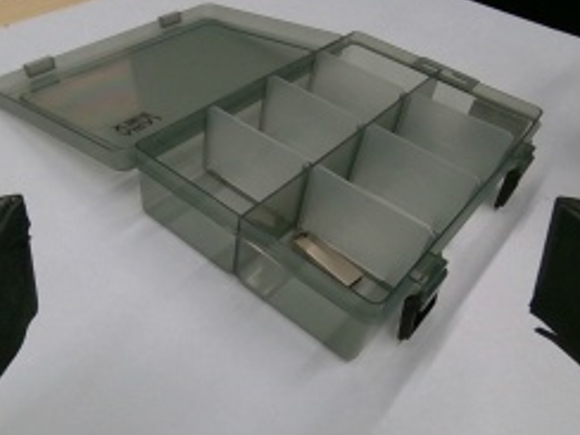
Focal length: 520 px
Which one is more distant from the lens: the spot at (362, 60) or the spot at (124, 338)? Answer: The spot at (362, 60).
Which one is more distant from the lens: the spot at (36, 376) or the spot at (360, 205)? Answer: The spot at (360, 205).
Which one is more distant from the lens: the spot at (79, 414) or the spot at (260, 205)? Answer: The spot at (260, 205).
